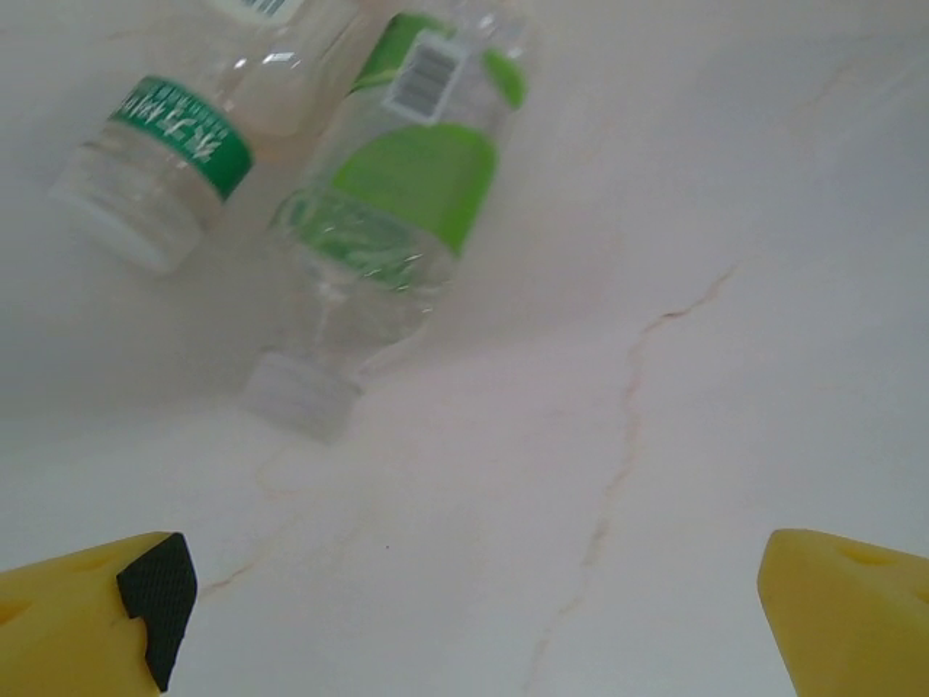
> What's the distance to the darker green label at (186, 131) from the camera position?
7 inches.
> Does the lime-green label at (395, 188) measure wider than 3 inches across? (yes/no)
No.
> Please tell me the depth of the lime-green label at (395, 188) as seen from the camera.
7 inches.
